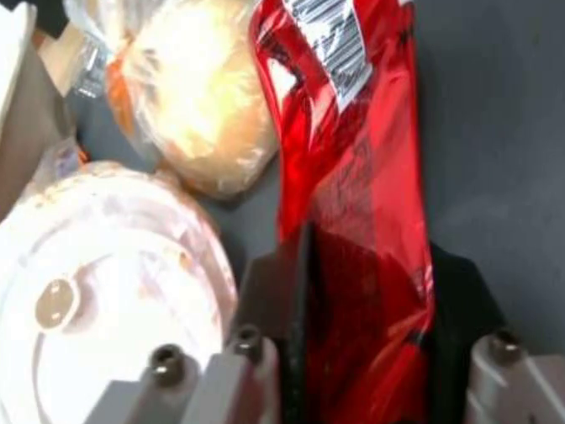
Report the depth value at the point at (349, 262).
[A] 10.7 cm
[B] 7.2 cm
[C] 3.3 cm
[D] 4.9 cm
[A]
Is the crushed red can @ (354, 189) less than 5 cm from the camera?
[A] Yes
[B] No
[B]
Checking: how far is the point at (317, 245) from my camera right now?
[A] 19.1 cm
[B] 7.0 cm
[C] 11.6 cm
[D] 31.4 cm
[C]
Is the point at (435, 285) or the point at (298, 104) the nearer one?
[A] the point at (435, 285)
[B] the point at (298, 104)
[A]
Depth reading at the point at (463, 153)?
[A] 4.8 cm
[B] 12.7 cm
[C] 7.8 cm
[B]
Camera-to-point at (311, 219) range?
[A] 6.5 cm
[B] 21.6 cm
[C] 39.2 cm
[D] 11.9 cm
[D]
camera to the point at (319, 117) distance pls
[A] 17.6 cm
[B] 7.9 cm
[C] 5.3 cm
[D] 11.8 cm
[D]
